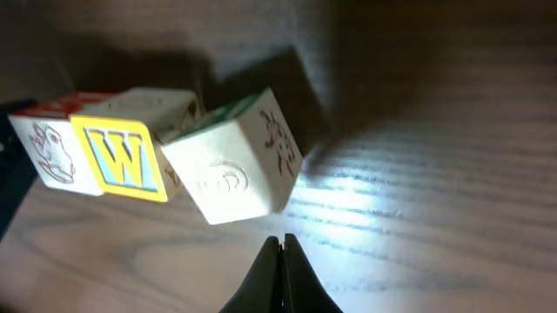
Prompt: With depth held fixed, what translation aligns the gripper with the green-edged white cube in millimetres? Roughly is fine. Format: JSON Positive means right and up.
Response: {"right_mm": -11, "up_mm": 34}

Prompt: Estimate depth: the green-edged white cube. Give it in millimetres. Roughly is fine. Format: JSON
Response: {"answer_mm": 80}

